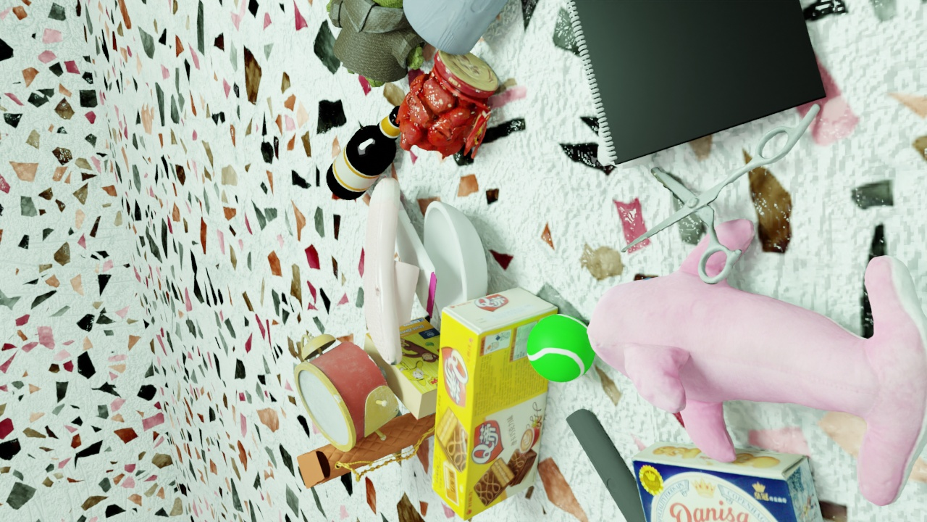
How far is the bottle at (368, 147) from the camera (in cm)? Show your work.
Edges: (399, 108), (331, 191)
Actual size ≈ 13.8 cm
Apparent size = √((399 − 331)² + (191 − 108)²) = 107 px
Focal length ≈ 660 px
Depth = focal length × actual size / apparent size = 660 × 13.8 / 107 = 85.1 cm
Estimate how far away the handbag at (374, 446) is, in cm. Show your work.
Edges: (298, 470), (434, 424)
Actual size ≈ 18.9 cm
Apparent size = √((434 − 298)² + (470 − 424)²) = 144 px
Depth = focal length × actual size / apparent size = 660 × 18.9 / 144 = 86.6 cm
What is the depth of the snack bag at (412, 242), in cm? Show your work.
Edges: (390, 178), (429, 317)
Actual size ≈ 18.0 cm
Apparent size = √((429 − 390)² + (317 − 178)²) = 144 px
Depth = focal length × actual size / apparent size = 660 × 18.0 / 144 = 82.5 cm
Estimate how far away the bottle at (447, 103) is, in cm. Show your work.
Edges: (443, 51), (443, 157)
Actual size ≈ 11.0 cm
Apparent size = 157 − 51 = 106 px
Depth = focal length × actual size / apparent size = 660 × 11.0 / 106 = 68.5 cm
